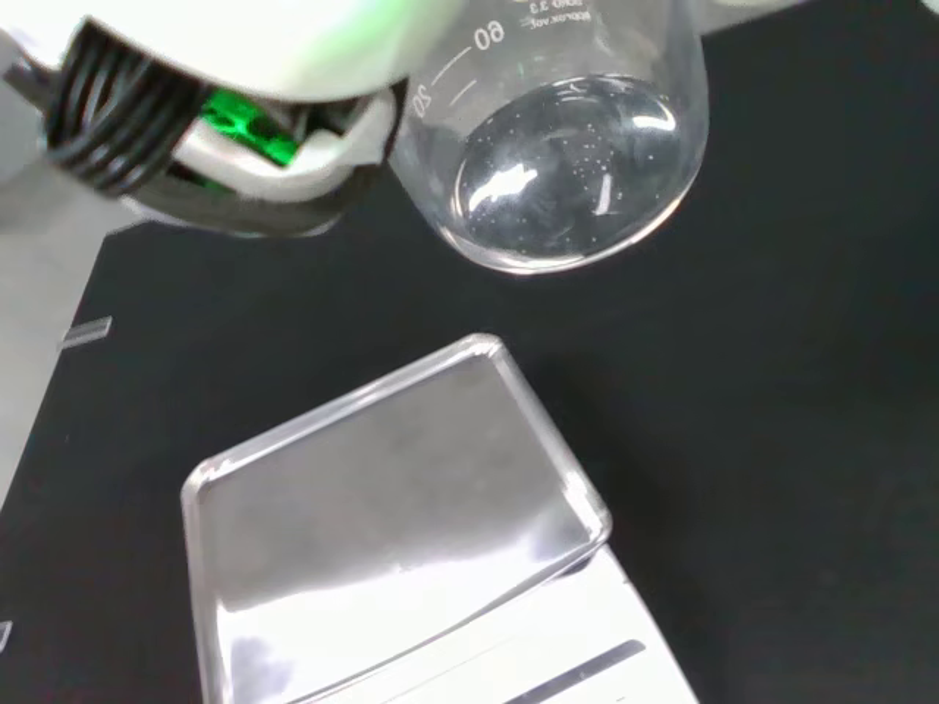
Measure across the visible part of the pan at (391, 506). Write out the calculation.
Real size ≈ 18.7 cm
Opposite edges: (194, 614), (561, 437)
Size in pixels = √((561 - 194)² + (614 - 437)²) = 407 px
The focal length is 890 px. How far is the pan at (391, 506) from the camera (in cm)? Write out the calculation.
Distance from the camera = focal length · real size / size in pixels = 890 · 18.7 / 407 = 40.9 cm
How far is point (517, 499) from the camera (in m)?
0.40
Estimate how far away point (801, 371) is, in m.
0.42
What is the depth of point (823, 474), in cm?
37.8
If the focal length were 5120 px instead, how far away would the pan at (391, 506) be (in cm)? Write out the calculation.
Distance from the camera = focal length · real size / size in pixels = 5120 · 18.7 / 407 = 235.2 cm
